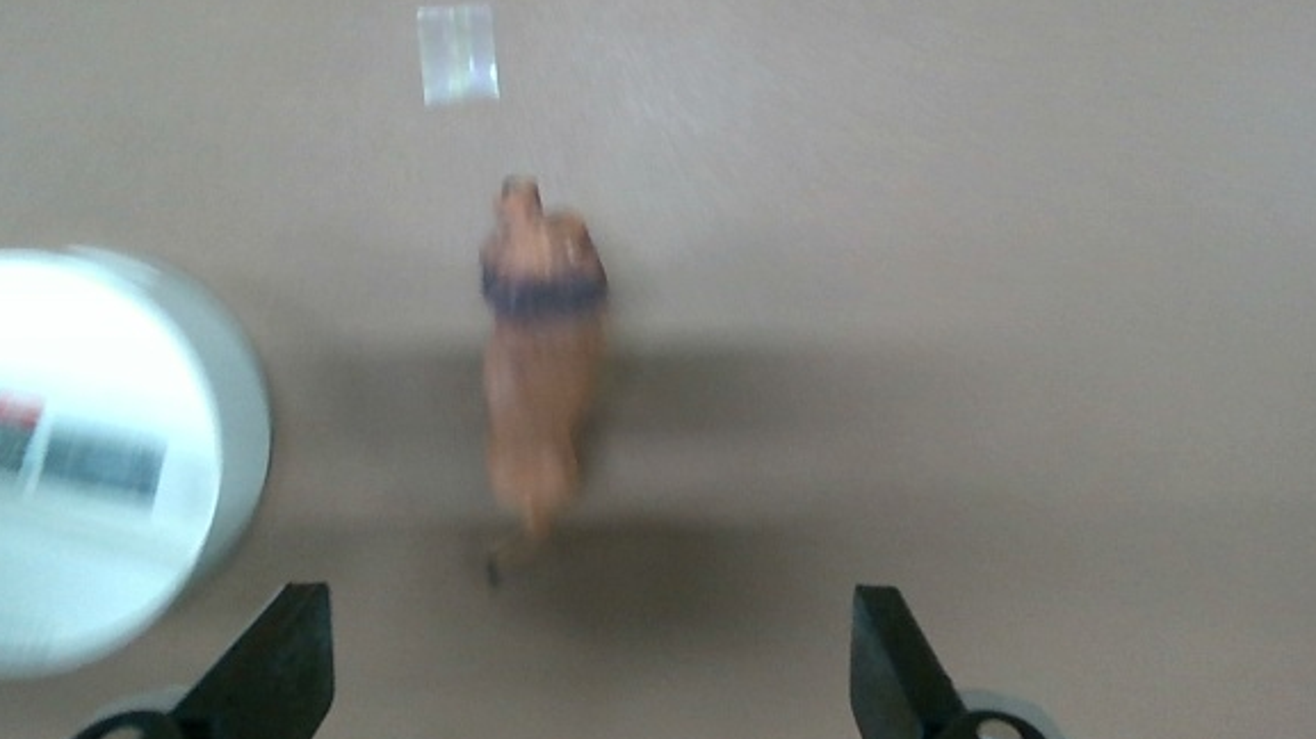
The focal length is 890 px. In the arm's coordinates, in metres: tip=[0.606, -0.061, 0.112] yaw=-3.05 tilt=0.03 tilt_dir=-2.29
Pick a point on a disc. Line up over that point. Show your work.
Disc: pixel (65, 459)
Going straight down, the gripper lands at: (611, 435)
Gap right in the picture ≈ -0.161 m
Gap up in the picture ≈ 0.003 m
Picture right, in the arm's axes = (cos(yaw), sin(yaw)) = (cos(-3.05), sin(-3.05)) = (-0.996, -0.091)
Picture up, in the arm's axes = (-sin(yaw), cos(yaw)) = (0.091, -0.996)
Move = gap right · picture right + gap up · picture up = -0.161 · (-0.996, -0.091) + 0.003 · (0.091, -0.996) = (0.161, 0.012) m
New position = tip + move = (0.606, -0.061) + (0.161, 0.012) = (0.767, -0.049) m
Length of the move = √(0.161² + 0.012²) = 0.161 m
Lined up to begin with (within 0.02 m)? 0.161 ≥ 0.02, so no
